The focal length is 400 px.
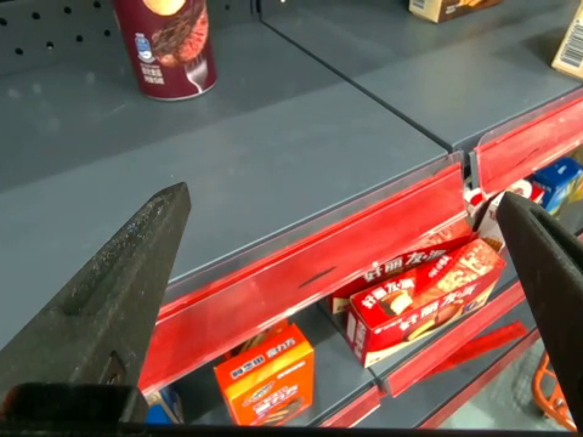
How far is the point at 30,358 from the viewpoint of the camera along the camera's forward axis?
7.1cm

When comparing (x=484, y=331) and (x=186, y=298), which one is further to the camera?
(x=484, y=331)

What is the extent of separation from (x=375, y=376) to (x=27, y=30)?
56.1cm

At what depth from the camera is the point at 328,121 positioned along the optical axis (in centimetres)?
29.6

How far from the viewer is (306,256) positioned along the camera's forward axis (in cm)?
22.2

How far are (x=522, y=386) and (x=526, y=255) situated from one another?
46.46 inches

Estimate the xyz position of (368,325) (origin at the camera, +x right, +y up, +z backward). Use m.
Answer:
(0.099, -0.138, -0.511)

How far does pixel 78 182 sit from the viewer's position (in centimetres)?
25.4

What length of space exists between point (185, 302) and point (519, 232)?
0.148m

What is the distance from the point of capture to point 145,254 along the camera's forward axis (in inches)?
3.85

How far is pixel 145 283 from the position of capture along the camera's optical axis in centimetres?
9.8

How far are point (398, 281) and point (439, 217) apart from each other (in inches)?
12.01

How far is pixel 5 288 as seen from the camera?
199mm

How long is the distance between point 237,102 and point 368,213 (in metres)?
0.147

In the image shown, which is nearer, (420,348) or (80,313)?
(80,313)

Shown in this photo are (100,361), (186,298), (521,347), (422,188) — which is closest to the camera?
(100,361)

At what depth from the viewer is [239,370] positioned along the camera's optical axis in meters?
0.407

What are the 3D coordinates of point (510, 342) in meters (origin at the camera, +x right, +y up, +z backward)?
(0.576, -0.328, -1.024)

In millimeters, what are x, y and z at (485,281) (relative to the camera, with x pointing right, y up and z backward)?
(285, -92, -578)

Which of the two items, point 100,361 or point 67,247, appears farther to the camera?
point 67,247

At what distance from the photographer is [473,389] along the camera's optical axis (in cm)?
96.2

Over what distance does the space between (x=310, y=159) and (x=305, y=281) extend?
8.3 centimetres

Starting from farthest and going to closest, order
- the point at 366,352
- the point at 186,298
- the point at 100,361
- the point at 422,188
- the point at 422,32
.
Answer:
the point at 366,352
the point at 422,32
the point at 422,188
the point at 186,298
the point at 100,361
